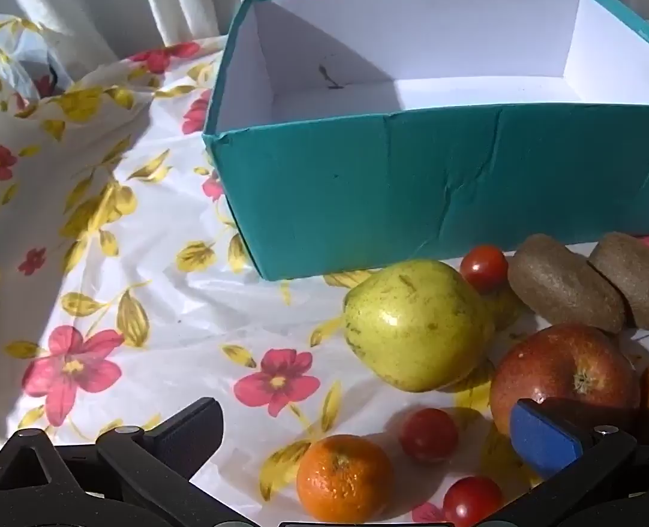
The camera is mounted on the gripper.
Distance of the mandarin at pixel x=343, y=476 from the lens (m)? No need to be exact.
Relative to the camera, the mandarin at pixel x=343, y=476 sits at a depth of 0.16 meters.
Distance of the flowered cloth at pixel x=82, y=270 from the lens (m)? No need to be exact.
The estimated depth of the flowered cloth at pixel x=82, y=270 from the camera is 0.30 meters.
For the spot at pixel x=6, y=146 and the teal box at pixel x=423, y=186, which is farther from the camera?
When the spot at pixel x=6, y=146 and the teal box at pixel x=423, y=186 are compared by camera distance, the farther is the spot at pixel x=6, y=146.
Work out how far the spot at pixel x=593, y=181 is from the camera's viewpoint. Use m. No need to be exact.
The spot at pixel x=593, y=181 appears at a camera distance of 0.20 meters.
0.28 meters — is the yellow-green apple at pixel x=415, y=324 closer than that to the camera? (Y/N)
Y
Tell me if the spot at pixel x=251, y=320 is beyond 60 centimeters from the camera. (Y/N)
N
